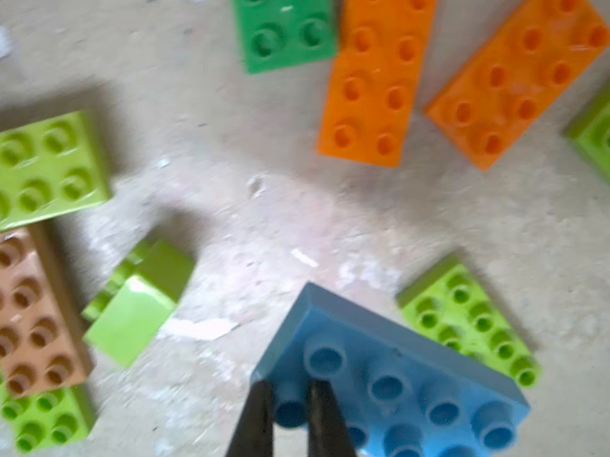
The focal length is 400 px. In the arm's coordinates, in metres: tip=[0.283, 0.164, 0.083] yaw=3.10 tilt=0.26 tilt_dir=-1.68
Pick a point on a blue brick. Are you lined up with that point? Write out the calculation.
Blue brick: at (398, 394)
Spot straight below the gripper: (285, 260)
Error right in the image ≈ 0.025 m
Error up in the image ≈ 0.005 m (measured parallel to the ground, though from here the point appears below the landing spot)
Image right, in the arm's axes = (cos(yaw), sin(yaw)) = (cos(3.10), sin(3.10)) = (-0.999, 0.042)
Image up, in the arm's axes = (-sin(yaw), cos(yaw)) = (-0.042, -0.999)
Move = error right × image right + error up × image up = 0.025 × (-0.999, 0.042) + 0.005 × (-0.042, -0.999) = (-0.025, -0.004) m
Goal = tip + move = (0.283, 0.164) + (-0.025, -0.004) = (0.258, 0.160) m
Length of the move = √((-0.025)² + (-0.004)²) = 0.025 m
Lined up (within 0.02 m)? 0.025 ≥ 0.02, so no
